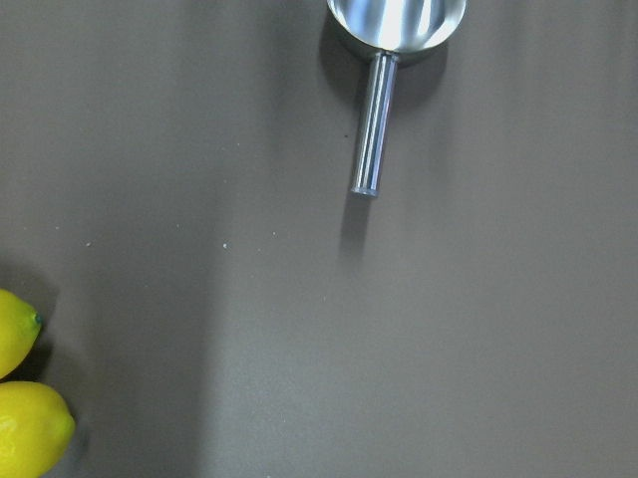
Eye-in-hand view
Prompt: What's the range from the camera to the spot at (x=301, y=367)?
Options: 575 mm | 347 mm | 210 mm | 127 mm
Response: 347 mm

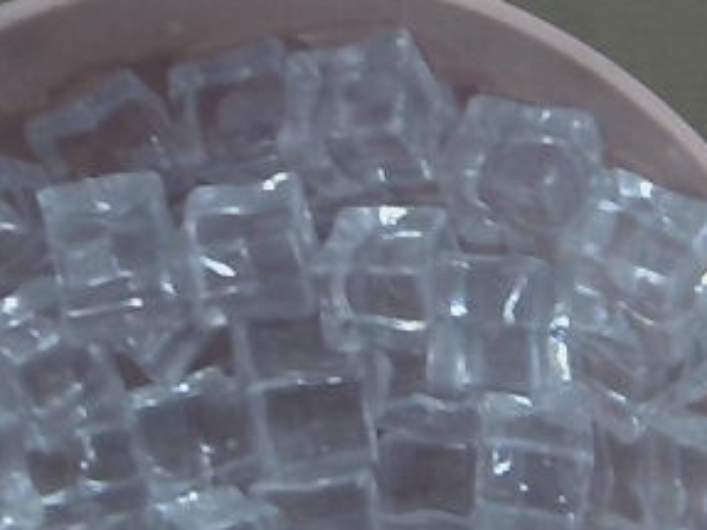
Prompt: What's the range from the camera to the spot at (x=589, y=516)?
Options: 67 mm | 425 mm | 229 mm | 124 mm
Response: 229 mm

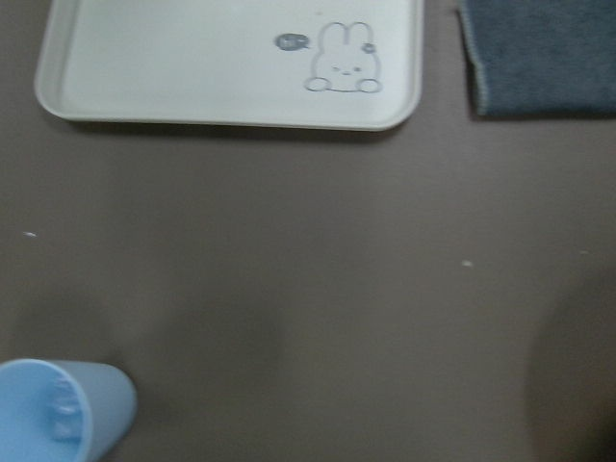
Prompt: What's the range from the camera to the spot at (x=300, y=269)?
Options: 79 mm | 331 mm | 161 mm | 680 mm
Response: 331 mm

